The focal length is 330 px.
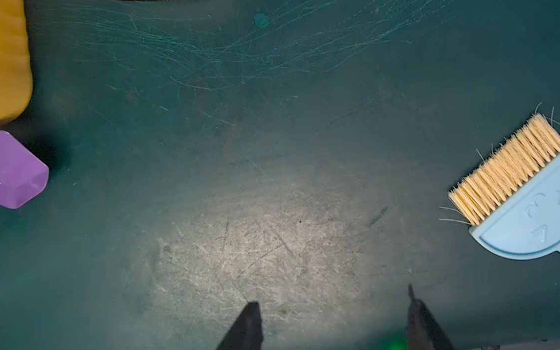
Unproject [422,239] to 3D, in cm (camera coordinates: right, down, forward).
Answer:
(13.9, 5.8, 31.7)

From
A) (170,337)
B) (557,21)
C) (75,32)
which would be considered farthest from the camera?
(170,337)

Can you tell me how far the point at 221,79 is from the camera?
31.4cm

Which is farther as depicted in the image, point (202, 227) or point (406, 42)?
point (202, 227)

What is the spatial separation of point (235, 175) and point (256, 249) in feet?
0.235

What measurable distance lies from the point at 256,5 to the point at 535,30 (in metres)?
0.251

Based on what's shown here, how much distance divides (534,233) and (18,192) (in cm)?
48.7

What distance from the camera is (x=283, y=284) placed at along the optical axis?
35.0cm

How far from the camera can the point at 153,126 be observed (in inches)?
13.15

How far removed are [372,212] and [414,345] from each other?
0.776 feet

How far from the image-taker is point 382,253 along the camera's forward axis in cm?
32.6

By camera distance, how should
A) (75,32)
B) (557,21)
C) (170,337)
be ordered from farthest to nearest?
1. (170,337)
2. (75,32)
3. (557,21)

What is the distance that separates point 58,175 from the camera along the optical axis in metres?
0.360

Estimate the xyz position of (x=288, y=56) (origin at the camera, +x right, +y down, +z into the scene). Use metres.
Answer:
(0.009, -0.102, 0.299)

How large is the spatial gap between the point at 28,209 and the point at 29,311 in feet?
0.333

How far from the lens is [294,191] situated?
326 mm

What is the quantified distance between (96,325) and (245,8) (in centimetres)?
33.4

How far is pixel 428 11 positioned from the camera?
10.66 inches

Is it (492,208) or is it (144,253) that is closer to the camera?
(492,208)

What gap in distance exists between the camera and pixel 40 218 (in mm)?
374

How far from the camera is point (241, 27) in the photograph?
0.301 m

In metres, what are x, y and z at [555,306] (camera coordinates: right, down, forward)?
(0.273, 0.122, 0.310)

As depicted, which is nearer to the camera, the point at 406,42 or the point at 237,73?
the point at 406,42
